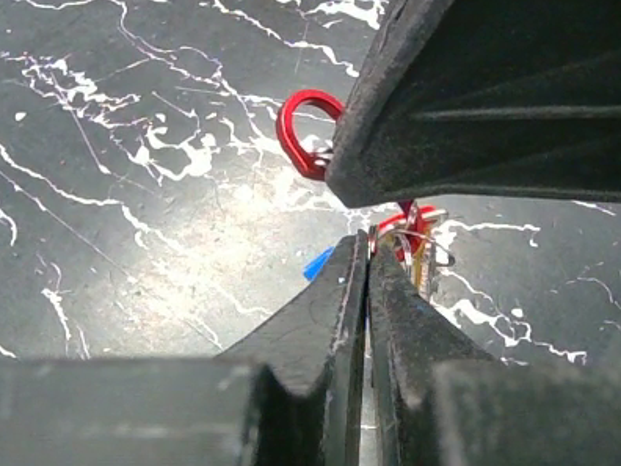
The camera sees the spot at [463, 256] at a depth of 11.1 in.
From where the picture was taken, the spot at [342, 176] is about 5.6 in away.
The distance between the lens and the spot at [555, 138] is 4.6 in.
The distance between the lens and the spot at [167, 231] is 11.9 in.
